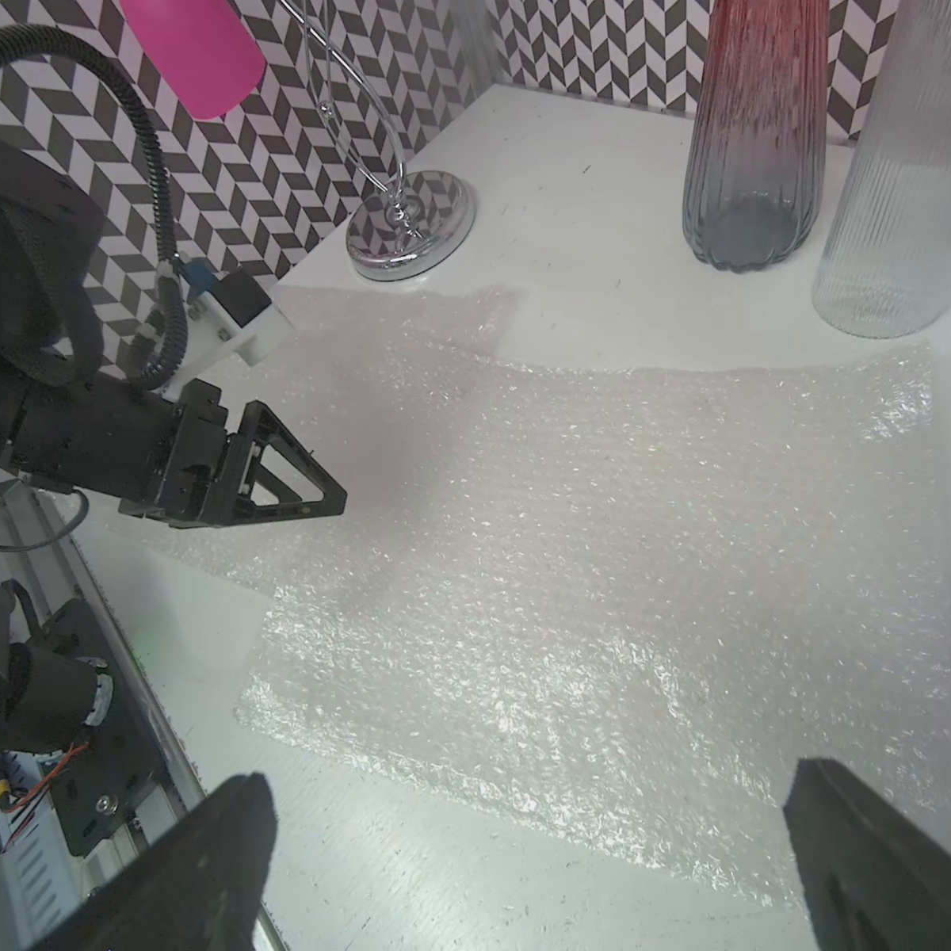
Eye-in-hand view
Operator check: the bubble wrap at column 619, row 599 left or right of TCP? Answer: Right.
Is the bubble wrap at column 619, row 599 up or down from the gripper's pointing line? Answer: Down.
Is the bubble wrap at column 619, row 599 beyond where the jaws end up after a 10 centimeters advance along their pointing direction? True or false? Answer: True.
